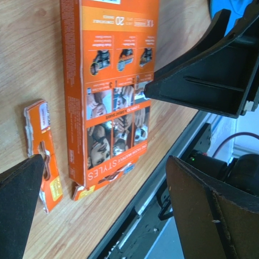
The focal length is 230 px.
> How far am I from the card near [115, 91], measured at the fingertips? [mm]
My estimate: 77 millimeters.
